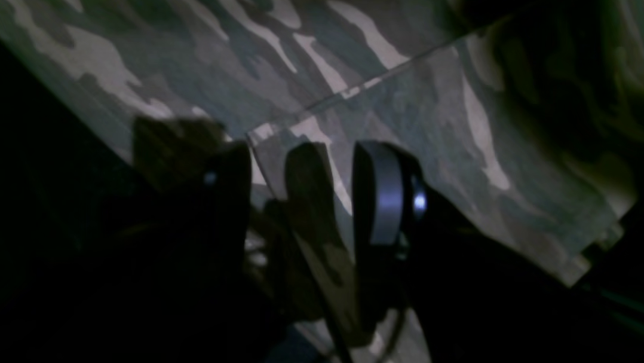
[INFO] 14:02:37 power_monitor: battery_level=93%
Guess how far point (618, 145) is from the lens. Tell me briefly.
Looking through the camera, point (618, 145) is about 16.1 cm away.
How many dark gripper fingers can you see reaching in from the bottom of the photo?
Two gripper fingers.
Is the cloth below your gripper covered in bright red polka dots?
No, it has a camouflage-like pattern in muted greys and greens.
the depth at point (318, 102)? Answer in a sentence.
In this image, the depth of point (318, 102) is roughly 16.0 cm.
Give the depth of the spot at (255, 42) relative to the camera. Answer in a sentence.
The distance from the camera to the spot at (255, 42) is 15.7 cm.
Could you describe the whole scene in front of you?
My wrist view shows a piece of cloth with a camouflage-like pattern in muted greys and greens, with seams running across it. Two dark gripper fingers reach in from the bottom and cast shadows on it. The lighting is dim and the corners of the view are mostly dark.
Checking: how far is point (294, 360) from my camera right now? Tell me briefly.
Looking through the camera, point (294, 360) is about 15.8 cm away.
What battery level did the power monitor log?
93%
